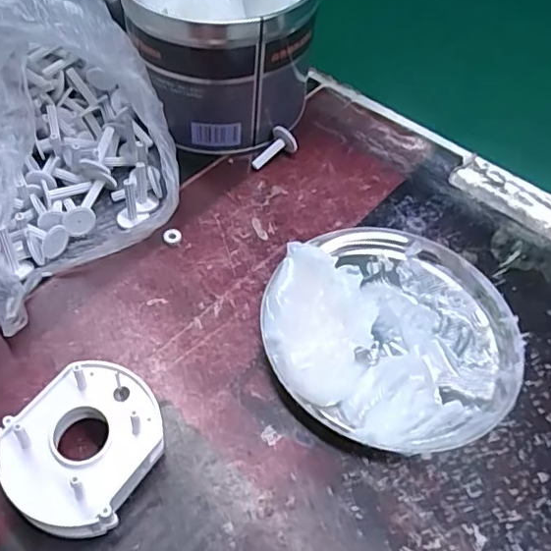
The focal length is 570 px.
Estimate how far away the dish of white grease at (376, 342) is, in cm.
29.9
